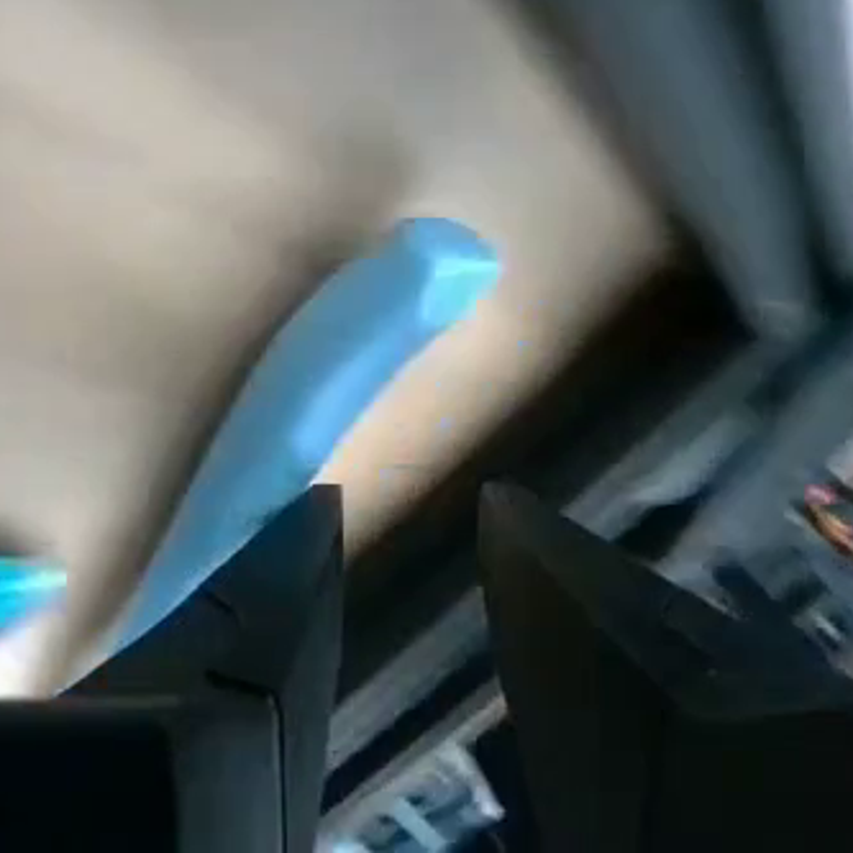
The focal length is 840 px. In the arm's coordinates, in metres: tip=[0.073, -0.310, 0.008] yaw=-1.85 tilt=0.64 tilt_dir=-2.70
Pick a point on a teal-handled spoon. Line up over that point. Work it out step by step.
Teal-handled spoon: at (300, 418)
Going straight down, the gripper lands at: (347, 406)
Error right in the picture ≈ -0.011 m
Error up in the picture ≈ 0.013 m
Picture right, in the arm's axes = (cos(yaw), sin(yaw)) = (cos(-1.85), sin(-1.85)) = (-0.276, -0.961)
Picture up, in the arm's axes = (-sin(yaw), cos(yaw)) = (0.961, -0.276)
Move = error right * picture right + error up * picture up = -0.011 * (-0.276, -0.961) + 0.013 * (0.961, -0.276) = (0.016, 0.007) m
Target = tip + move = (0.073, -0.310) + (0.016, 0.007) = (0.089, -0.303) m
Distance to move = sqrt(0.016^2 + 0.007^2) = 0.017 m
Lined up already (within 0.02 m)? 0.017 < 0.02, so yes
